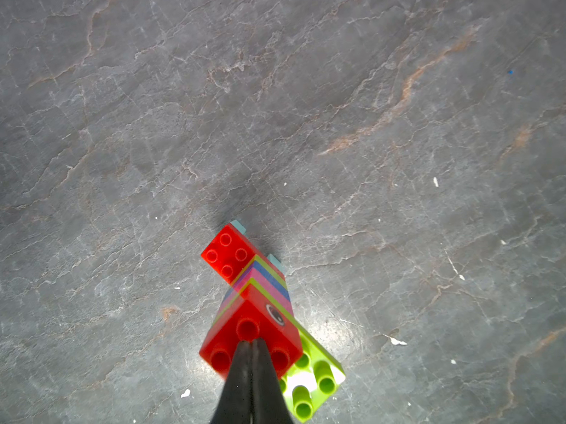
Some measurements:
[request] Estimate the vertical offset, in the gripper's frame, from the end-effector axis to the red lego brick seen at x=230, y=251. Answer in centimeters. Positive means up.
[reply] -2.1
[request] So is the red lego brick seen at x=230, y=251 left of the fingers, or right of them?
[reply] left
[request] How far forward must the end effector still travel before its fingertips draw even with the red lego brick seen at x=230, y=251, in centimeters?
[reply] 9.1
